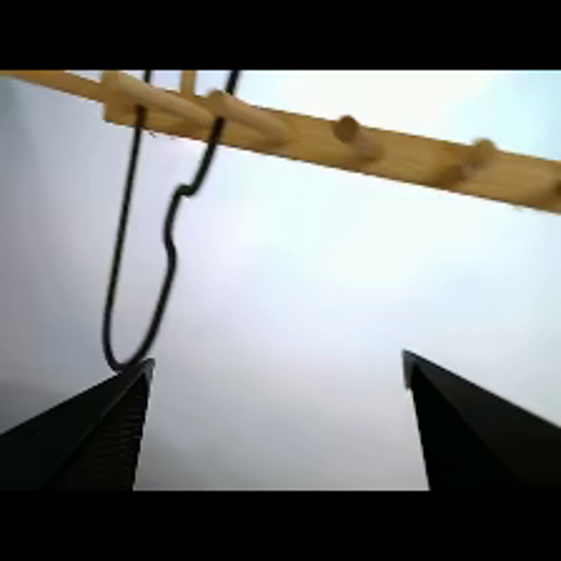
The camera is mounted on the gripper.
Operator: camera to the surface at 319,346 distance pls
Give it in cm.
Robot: Roughly 28.0 centimeters.
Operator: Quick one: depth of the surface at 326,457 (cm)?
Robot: Looks like 28.5 centimeters.
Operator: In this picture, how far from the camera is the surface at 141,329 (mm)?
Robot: I'd estimate 308 millimeters.
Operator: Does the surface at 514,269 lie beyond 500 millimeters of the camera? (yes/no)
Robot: no
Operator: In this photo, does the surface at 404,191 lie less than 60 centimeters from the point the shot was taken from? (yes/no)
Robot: yes
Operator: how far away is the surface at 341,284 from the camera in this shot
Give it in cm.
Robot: It's about 27.3 centimeters away.
